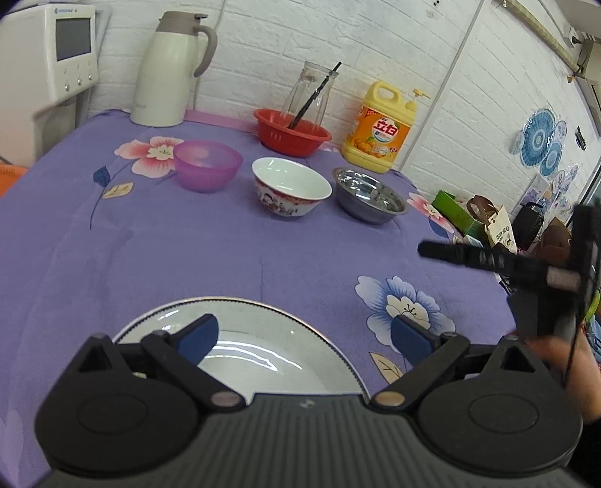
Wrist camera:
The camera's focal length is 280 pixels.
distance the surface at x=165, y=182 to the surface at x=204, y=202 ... 2.8 in
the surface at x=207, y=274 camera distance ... 10.0 in
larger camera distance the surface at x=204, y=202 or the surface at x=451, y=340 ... The surface at x=204, y=202
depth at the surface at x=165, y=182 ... 13.5 in
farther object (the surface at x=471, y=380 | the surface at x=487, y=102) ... The surface at x=487, y=102
